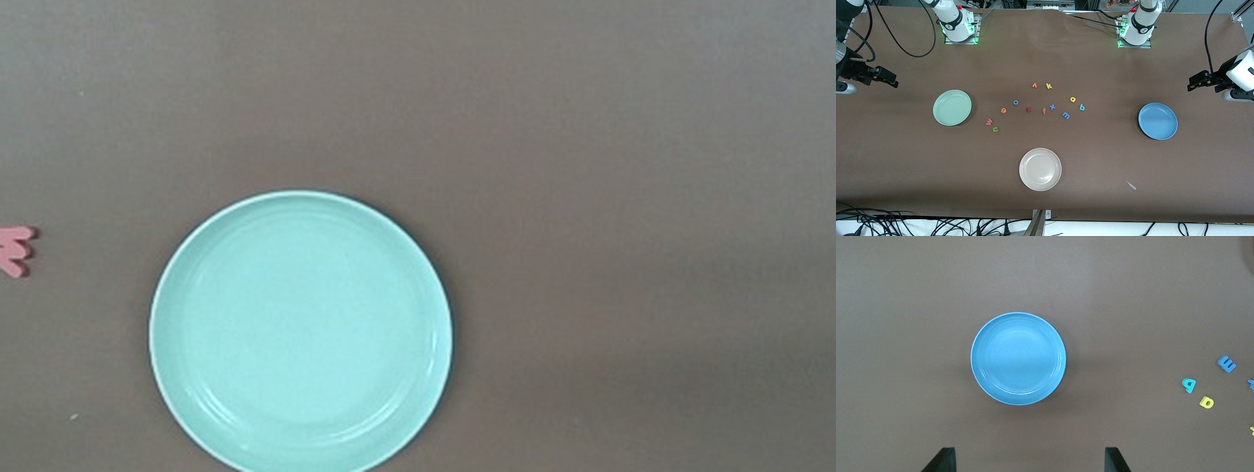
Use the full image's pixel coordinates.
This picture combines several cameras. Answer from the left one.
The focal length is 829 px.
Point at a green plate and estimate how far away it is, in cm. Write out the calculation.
Position in the image: (304, 336)
Edges: (150, 336), (452, 336)
Size in the image = 452 - 150 = 302 px
Real size ≈ 19.9 cm
Distance = focal length · real size / size in the image = 829 · 19.9 / 302 = 54.6 cm
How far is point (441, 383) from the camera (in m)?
0.55
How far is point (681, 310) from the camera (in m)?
0.56
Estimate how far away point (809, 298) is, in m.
0.56
